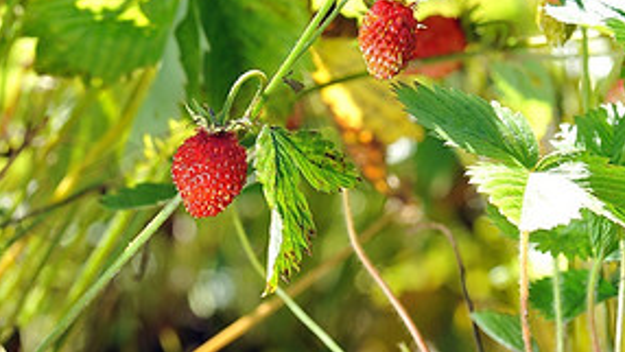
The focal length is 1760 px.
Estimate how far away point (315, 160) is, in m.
0.30
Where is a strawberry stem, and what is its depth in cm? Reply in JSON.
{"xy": [416, 337], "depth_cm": 35.3}
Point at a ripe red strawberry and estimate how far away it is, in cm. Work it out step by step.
Pixel: (208, 171)
Edge pixels: (199, 217), (219, 132)
Size in the image = sqrt((219 - 199)^2 + (217 - 132)^2) = 87 px
Actual size ≈ 1.5 cm
Depth = focal length * actual size / size in the image = 1760 * 1.5 / 87 = 30.3 cm
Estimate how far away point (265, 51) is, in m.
0.36
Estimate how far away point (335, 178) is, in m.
0.31
